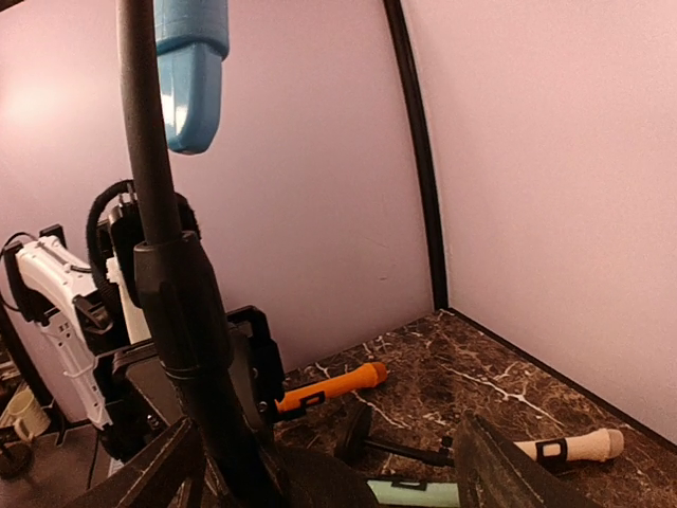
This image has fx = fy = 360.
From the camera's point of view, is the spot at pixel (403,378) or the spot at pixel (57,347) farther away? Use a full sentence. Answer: In terms of distance to the camera, between the spot at pixel (57,347) and the spot at pixel (403,378) the larger belongs to the spot at pixel (403,378).
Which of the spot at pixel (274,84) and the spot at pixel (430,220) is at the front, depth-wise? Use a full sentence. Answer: Of the spot at pixel (274,84) and the spot at pixel (430,220), the lower depth value goes to the spot at pixel (274,84).
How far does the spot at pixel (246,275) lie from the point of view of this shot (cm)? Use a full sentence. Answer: The range from the camera to the spot at pixel (246,275) is 74.3 centimetres.
